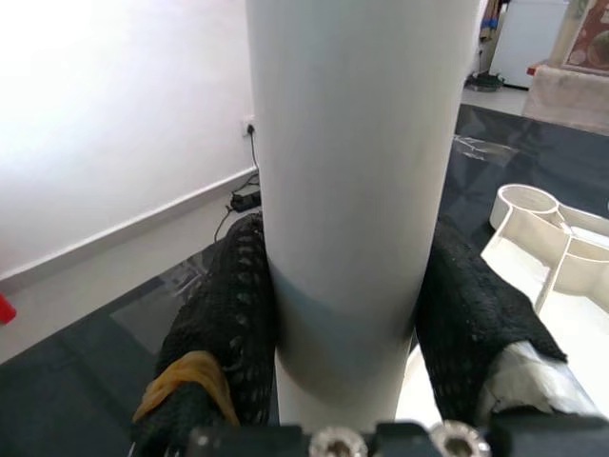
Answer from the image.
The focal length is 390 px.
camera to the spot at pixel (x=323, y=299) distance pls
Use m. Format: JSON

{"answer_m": 0.069}

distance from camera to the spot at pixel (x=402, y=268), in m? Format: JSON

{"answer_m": 0.067}

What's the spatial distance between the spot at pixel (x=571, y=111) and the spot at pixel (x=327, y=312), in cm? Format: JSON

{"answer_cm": 113.6}

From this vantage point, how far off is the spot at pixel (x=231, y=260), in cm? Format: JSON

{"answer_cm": 7.4}

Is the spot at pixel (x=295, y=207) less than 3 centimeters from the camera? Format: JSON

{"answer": false}

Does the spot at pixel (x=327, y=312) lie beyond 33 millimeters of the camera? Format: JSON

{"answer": true}

